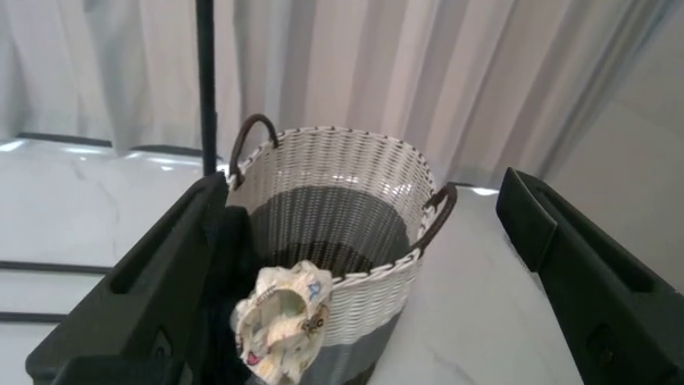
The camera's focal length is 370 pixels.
(1) The point at x=534, y=158 — depth? Round it.
Solution: The point at x=534, y=158 has a depth from the camera of 147 centimetres.
(2) The point at x=275, y=226 — depth? Round it.
Solution: The point at x=275, y=226 has a depth from the camera of 78 centimetres.
(3) The point at x=592, y=32 — depth? Round it.
Solution: The point at x=592, y=32 has a depth from the camera of 122 centimetres.
